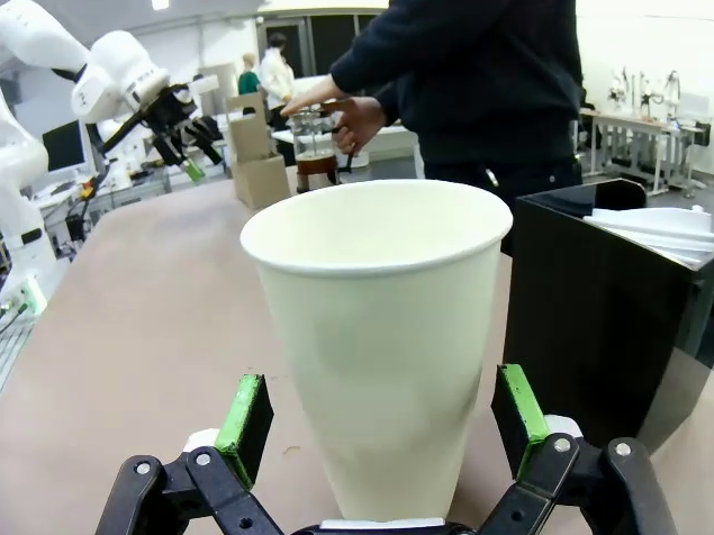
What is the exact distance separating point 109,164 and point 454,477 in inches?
95.68

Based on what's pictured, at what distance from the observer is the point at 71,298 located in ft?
1.619

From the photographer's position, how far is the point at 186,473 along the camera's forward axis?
9.4cm

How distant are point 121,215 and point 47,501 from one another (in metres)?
0.851

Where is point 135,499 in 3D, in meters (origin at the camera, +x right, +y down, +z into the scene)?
(-0.054, 0.056, 0.077)

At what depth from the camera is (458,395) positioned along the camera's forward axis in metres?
0.124

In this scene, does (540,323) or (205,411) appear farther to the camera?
(205,411)

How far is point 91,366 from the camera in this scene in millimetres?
341

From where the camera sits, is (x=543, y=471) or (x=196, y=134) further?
(x=196, y=134)

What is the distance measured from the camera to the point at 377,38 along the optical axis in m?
0.558

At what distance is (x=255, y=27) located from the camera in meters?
5.699

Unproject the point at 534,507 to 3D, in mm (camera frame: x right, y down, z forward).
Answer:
(39, 52, 73)

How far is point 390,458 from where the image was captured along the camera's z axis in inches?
5.09

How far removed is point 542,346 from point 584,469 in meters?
0.138

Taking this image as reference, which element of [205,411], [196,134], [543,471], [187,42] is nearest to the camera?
[543,471]

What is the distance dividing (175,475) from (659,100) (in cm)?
537.1

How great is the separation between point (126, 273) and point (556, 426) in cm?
60.3

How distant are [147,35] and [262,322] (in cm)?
670.6

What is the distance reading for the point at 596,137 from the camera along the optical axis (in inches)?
187.47

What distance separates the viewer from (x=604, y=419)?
0.173m

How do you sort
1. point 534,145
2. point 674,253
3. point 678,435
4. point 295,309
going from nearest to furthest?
1. point 295,309
2. point 674,253
3. point 678,435
4. point 534,145

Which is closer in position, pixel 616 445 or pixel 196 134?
pixel 616 445

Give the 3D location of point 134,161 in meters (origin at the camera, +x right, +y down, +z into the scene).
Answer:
(-1.673, -0.806, 2.706)
